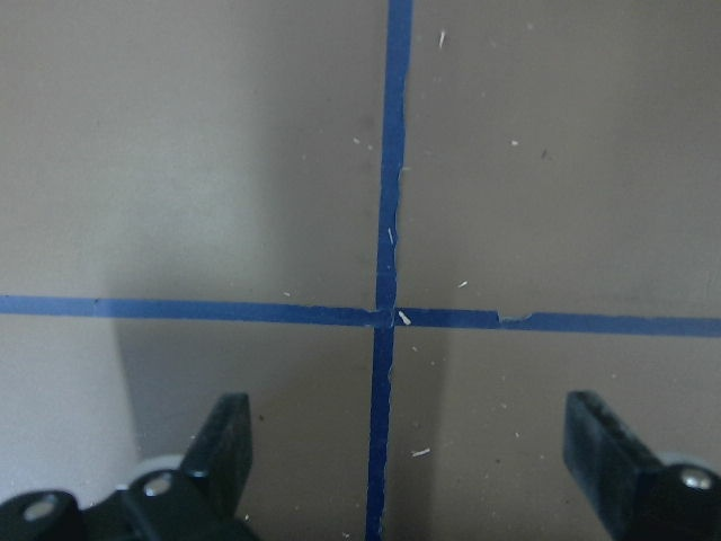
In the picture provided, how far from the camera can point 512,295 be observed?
0.250 metres

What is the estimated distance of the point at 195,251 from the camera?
248mm

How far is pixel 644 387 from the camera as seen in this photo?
10.37 inches

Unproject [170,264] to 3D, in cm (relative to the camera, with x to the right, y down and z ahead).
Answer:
(-9.4, -0.2, 25.0)

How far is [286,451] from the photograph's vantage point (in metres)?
0.281

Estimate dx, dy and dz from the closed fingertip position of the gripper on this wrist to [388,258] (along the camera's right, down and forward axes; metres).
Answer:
(-0.003, -0.043, 0.087)

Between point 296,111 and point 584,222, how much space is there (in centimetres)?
13.7

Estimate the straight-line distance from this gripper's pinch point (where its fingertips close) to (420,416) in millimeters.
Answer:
120

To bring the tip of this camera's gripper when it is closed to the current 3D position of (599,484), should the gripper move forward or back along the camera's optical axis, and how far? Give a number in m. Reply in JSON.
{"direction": "back", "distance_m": 0.040}

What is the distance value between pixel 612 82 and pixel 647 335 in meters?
0.120

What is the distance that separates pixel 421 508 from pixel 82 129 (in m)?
0.256

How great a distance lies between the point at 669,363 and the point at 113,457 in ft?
0.965

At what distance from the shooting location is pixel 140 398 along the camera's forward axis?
0.274 m

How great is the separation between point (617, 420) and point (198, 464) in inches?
3.72

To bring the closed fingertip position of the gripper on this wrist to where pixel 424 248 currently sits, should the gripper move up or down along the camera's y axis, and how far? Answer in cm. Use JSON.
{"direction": "up", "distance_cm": 4.8}

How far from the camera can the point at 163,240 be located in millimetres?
247

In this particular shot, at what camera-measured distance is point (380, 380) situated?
0.874ft

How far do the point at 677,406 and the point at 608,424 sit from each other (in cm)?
18.1

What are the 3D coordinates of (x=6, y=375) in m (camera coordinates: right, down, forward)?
(-0.189, 0.056, 0.272)

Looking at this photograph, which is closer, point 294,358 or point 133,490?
point 133,490

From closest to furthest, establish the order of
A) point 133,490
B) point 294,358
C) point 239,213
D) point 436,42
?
point 133,490
point 436,42
point 239,213
point 294,358

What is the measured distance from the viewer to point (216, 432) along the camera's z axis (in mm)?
120

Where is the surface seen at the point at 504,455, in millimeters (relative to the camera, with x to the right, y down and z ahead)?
(71, 99, 279)

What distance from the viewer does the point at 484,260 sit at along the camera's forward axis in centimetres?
24.5

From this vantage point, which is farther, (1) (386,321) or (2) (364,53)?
(1) (386,321)

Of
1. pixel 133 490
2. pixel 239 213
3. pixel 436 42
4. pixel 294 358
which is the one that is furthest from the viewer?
pixel 294 358

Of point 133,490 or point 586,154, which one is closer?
point 133,490
